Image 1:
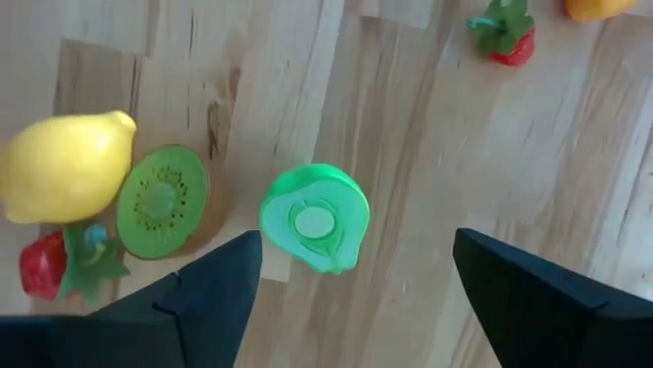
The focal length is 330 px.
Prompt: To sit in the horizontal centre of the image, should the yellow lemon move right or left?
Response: Right.

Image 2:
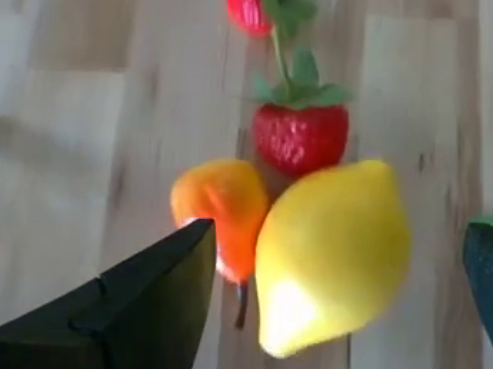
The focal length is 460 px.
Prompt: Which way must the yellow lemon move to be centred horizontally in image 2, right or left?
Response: Left.

